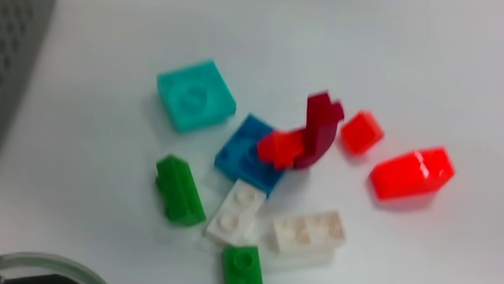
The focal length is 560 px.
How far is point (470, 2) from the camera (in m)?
0.345
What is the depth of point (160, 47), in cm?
31.0
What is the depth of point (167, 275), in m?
0.250
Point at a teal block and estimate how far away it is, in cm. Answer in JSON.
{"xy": [196, 98], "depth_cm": 28.5}
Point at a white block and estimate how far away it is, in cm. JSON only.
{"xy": [231, 221], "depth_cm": 25.3}
